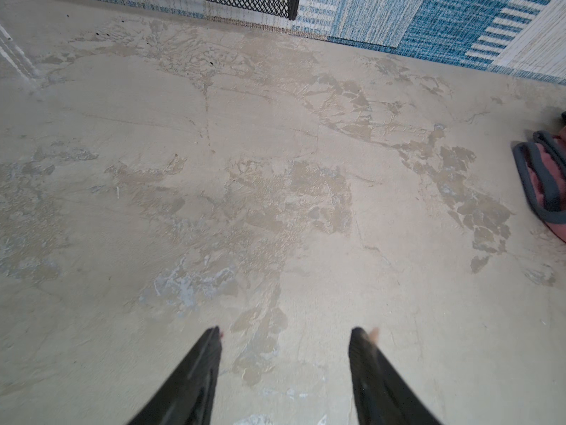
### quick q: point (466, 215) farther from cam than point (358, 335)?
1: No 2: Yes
2

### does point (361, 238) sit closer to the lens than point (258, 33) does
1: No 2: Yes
2

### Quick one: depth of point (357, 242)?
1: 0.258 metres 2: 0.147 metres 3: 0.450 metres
1

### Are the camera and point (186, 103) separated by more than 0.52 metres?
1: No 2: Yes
1

